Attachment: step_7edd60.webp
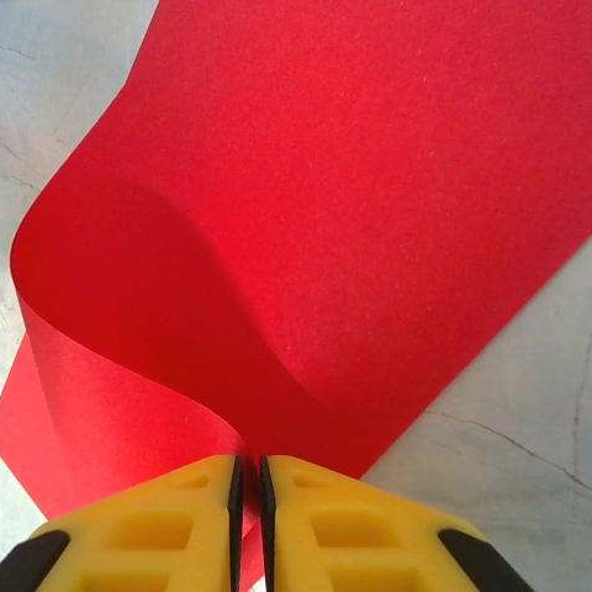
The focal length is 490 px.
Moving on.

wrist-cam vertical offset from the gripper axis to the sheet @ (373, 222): 4.6 cm up
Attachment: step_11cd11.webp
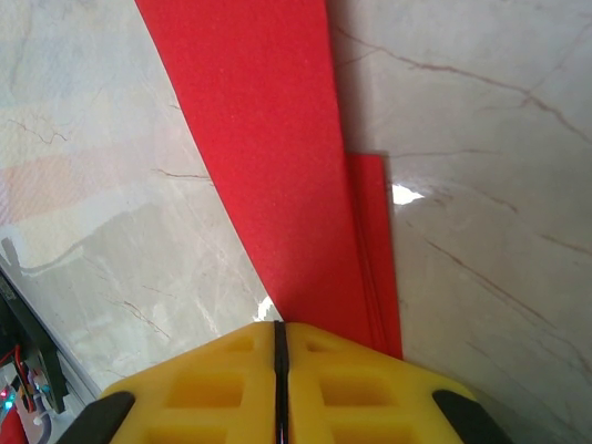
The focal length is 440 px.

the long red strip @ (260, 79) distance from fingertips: 5.6 cm
